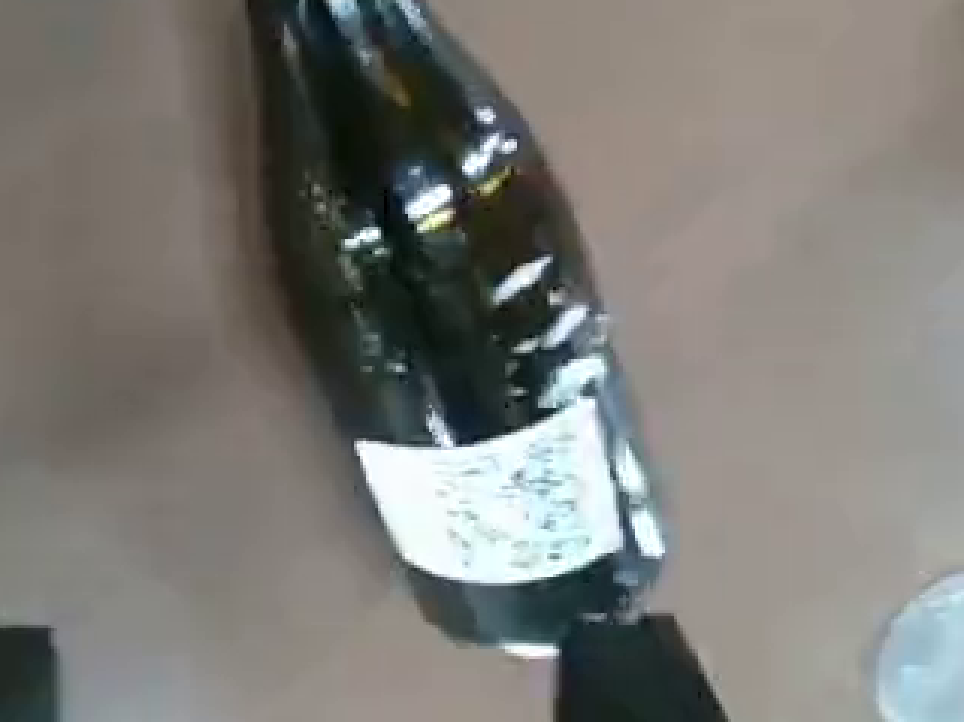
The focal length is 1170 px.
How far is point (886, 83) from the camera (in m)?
0.44
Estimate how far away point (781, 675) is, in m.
0.53
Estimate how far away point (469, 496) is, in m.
0.31
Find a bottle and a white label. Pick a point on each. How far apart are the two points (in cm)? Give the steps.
Bottle: at (433, 276), depth: about 29.1 cm
White label: at (515, 506), depth: about 31.3 cm
Difference across the image: about 6.6 cm
Depth difference = 31.3 - 29.1 = 2.2 cm
Distance = sqrt(difference across the image^2 + depth difference^2) = sqrt(6.6^2 + 2.2^2) = 7.0 cm
